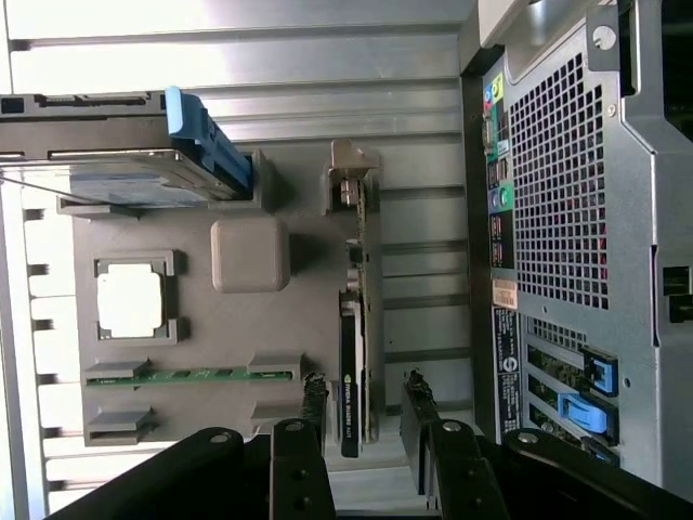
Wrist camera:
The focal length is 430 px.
I'm trying to figure out if the tray near [309, 223] or the gpu near [353, 362] is closer to the camera. Which?

I'd say the gpu.

Which one is deeper in the image, point [311, 96] or point [645, 330]?

Probably point [311, 96].

What's the range from the camera to point [325, 365]?

Roughly 31.1 centimeters from the viewpoint.

How far does point [655, 165] lie from the point of view of this shot?

Roughly 14.7 centimeters from the viewpoint.

Which of point [172, 462] or point [310, 274] is the shorter distance from the camera?

Point [172, 462] is nearer the lens.

Tell me if point [452, 126] is beyond 20 centimeters from the camera. Reply YES or NO.

YES.

